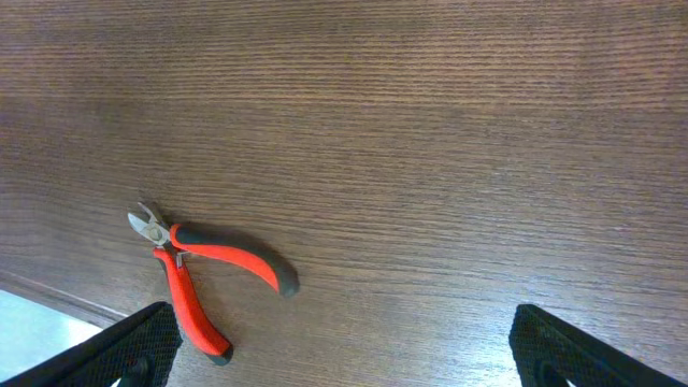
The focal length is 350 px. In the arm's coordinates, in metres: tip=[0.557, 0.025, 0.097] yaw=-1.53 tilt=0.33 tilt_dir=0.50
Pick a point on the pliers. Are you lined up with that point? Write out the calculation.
Pliers: at (177, 240)
Going straight down, the gripper lands at: (369, 230)
Gap right in the picture: about -0.110 m
Gap up in the picture: about -0.008 m
Picture right, in the arm's axes = (cos(yaw), sin(yaw)) = (cos(-1.53), sin(-1.53)) = (0.041, -0.999)
Picture up, in the arm's axes = (-sin(yaw), cos(yaw)) = (0.999, 0.041)
Move = gap right * picture right + gap up * picture up = -0.110 * (0.041, -0.999) + (-0.008) * (0.999, 0.041) = (-0.013, 0.110) m
Goal = tip + move = (0.557, 0.025) + (-0.013, 0.110) = (0.544, 0.135) m
Distance to move = sqrt((-0.013)^2 + 0.110^2) = 0.111 m
Lined up (within 0.02 m)? 0.111 >= 0.02, so no
